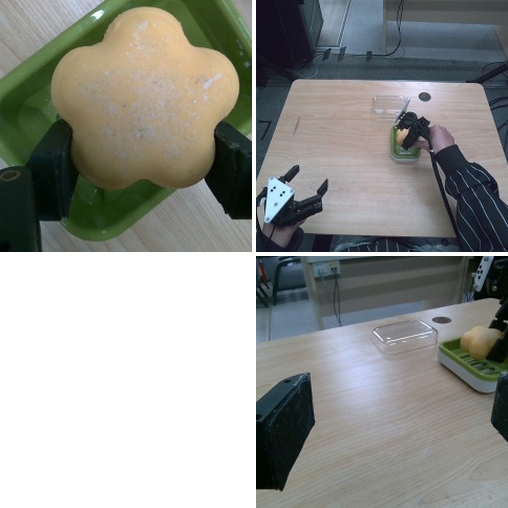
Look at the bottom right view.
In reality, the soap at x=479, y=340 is 4.5 centimetres wide.
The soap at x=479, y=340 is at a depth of 34.5 centimetres.
